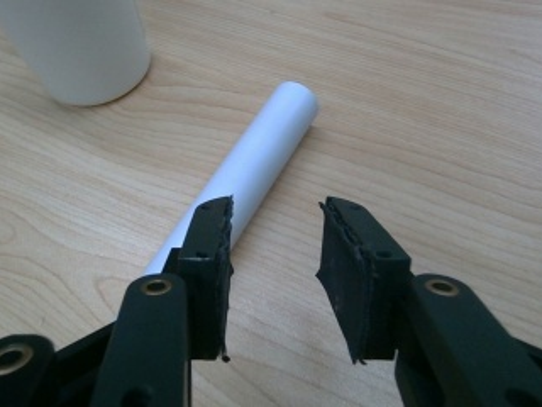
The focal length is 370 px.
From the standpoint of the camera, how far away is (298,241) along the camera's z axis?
16.5cm

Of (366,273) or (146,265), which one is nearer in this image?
(366,273)

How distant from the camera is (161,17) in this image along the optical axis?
0.263 meters

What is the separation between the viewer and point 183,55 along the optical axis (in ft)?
0.780

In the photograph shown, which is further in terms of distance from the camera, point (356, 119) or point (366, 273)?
point (356, 119)

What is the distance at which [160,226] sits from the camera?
0.561 ft

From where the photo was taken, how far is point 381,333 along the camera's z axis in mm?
77

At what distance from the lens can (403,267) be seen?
73mm

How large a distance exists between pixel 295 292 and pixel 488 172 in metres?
0.109

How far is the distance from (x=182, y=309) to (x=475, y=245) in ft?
0.465

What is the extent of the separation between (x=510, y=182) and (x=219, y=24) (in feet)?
0.661

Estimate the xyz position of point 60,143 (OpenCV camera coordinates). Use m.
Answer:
(-0.121, -0.034, 0.202)

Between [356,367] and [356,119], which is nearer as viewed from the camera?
[356,367]

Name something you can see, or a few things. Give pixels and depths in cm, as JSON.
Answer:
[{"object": "white plastic tube", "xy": [248, 172], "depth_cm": 16.1}]

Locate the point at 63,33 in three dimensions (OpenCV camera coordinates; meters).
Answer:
(-0.102, -0.084, 0.173)

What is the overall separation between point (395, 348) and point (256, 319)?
78 mm

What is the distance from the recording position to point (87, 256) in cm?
16.4

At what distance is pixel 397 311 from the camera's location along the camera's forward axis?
75mm
